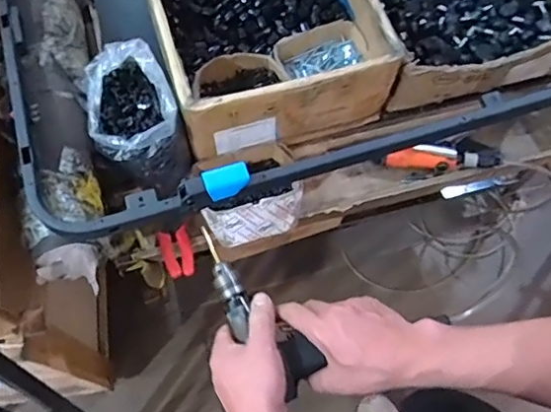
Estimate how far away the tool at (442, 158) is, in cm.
96.6
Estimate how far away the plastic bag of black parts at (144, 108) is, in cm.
88.5
